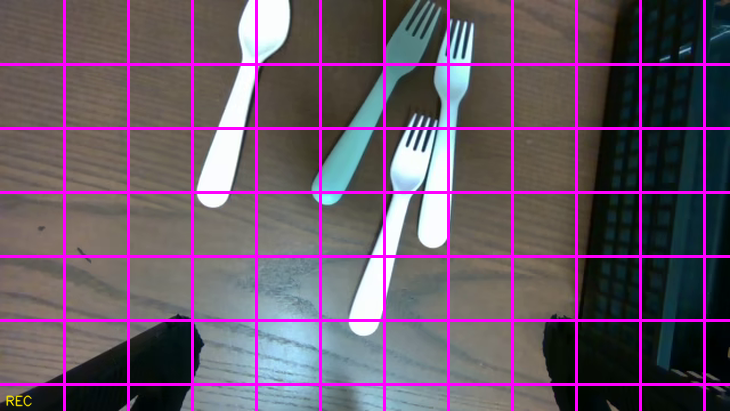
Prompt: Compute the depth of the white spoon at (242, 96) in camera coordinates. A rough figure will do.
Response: 259 mm, roughly.

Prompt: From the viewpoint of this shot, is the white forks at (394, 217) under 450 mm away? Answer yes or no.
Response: yes

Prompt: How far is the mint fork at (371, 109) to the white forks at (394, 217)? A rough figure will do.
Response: Estimated: 79 mm.

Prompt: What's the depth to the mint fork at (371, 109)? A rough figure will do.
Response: About 266 mm.

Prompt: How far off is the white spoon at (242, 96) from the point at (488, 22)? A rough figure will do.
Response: Approximately 189 mm.

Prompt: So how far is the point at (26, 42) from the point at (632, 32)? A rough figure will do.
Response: That's roughly 425 mm.

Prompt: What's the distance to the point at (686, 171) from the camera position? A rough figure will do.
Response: Maybe 199 mm.

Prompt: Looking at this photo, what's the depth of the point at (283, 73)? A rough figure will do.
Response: The camera is 264 mm from the point at (283, 73).

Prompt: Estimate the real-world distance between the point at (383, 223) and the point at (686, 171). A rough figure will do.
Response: 178 mm or so.

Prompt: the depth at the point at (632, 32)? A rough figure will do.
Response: The depth is 264 mm.

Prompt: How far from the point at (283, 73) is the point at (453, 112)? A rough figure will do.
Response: It's about 125 mm.

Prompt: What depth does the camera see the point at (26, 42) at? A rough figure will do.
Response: I'd say 253 mm.

